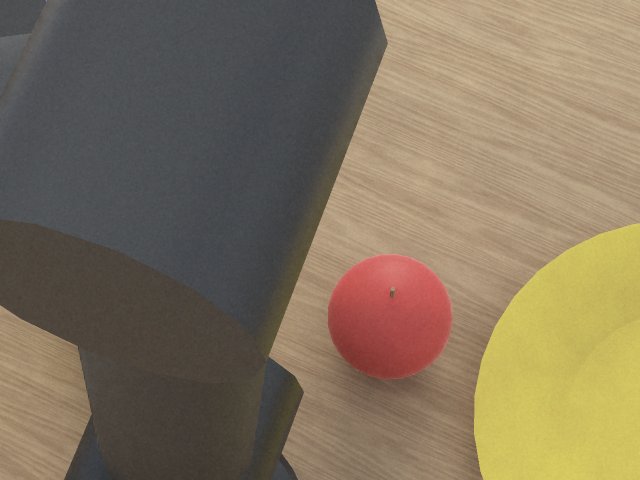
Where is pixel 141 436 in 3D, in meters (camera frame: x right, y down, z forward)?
(-0.067, 0.073, 0.594)

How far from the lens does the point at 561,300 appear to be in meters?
0.951

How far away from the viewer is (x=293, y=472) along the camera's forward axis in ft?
2.923

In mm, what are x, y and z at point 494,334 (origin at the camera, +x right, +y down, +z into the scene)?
(103, 56, 938)

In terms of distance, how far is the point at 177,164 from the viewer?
383 mm

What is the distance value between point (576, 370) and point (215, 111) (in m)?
0.590

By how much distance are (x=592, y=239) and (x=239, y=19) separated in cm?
59.5

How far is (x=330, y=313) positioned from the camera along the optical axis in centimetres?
91.6

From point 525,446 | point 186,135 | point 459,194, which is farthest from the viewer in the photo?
point 459,194

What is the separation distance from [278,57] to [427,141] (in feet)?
2.007

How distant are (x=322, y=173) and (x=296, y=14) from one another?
4.2 cm

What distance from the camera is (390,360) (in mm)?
898

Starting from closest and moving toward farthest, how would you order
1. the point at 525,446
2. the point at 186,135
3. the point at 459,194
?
the point at 186,135, the point at 525,446, the point at 459,194

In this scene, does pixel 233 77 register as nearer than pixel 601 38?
Yes

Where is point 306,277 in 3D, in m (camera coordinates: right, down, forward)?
(-0.008, 0.023, 0.971)

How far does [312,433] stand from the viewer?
932 mm

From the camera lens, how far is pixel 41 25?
0.420 metres

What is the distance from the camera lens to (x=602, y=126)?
1.012 meters

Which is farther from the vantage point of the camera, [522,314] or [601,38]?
[601,38]

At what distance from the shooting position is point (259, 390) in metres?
0.608

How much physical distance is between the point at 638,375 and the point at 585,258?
7.7 cm

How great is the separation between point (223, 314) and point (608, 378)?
1.937ft
